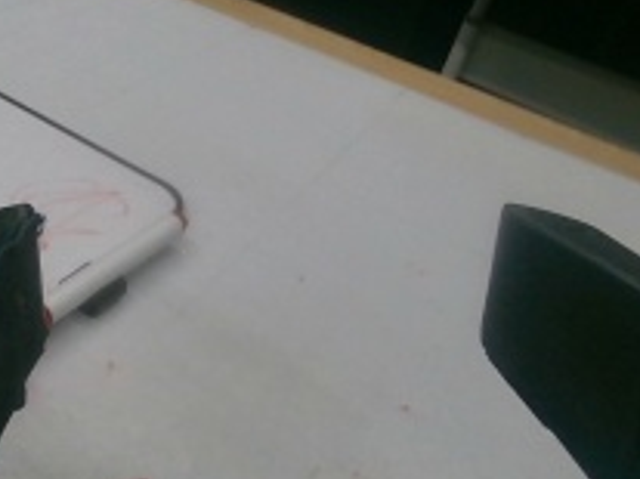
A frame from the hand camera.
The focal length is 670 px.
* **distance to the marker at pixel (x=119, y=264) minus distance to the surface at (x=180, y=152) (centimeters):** -8.1
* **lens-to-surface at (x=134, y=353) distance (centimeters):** 22.4
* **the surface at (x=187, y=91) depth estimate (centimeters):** 38.4
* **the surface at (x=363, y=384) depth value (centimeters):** 24.5
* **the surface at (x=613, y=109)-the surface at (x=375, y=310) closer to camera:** surface at (x=375, y=310)
